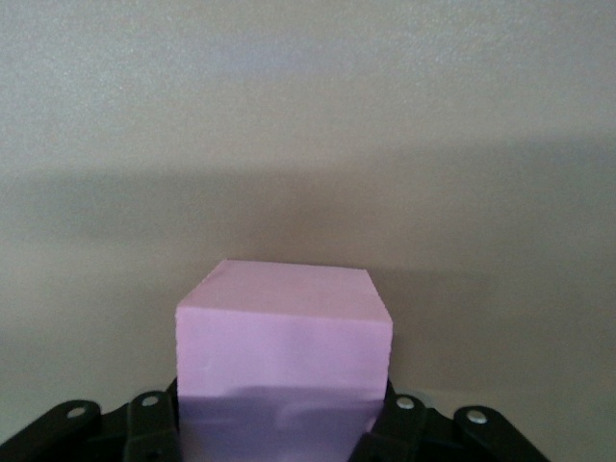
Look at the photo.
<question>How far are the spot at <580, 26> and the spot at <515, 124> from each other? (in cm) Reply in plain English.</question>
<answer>That's roughly 3.7cm.</answer>
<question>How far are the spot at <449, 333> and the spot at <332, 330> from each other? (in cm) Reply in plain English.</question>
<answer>That's roughly 8.6cm.</answer>
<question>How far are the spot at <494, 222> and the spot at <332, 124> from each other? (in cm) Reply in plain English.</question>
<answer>That's roughly 7.6cm.</answer>
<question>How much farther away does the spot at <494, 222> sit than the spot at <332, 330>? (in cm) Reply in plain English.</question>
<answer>The gap is 4.7cm.</answer>
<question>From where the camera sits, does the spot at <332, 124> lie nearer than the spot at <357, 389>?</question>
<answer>No</answer>
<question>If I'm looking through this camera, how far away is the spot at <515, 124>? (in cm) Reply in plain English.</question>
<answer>13.9cm.</answer>
